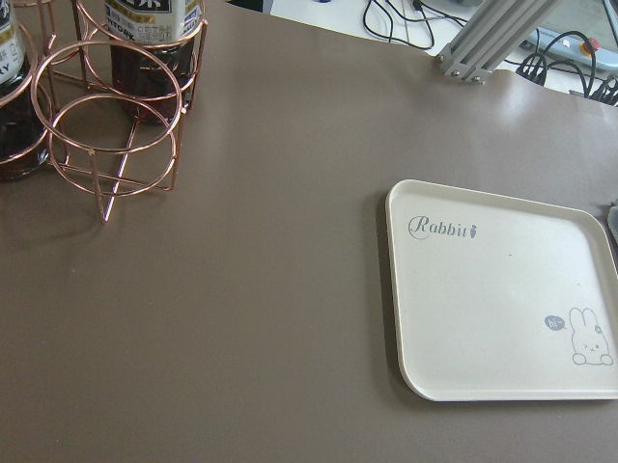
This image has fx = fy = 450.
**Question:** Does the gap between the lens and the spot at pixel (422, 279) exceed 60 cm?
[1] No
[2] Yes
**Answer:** 1

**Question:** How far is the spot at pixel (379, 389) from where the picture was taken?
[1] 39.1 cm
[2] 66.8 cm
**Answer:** 1

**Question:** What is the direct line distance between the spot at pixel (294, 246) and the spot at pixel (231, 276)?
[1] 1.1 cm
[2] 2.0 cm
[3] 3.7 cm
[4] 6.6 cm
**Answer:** 4

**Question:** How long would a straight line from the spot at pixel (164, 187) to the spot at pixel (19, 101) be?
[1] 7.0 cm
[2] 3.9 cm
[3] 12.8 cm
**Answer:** 3

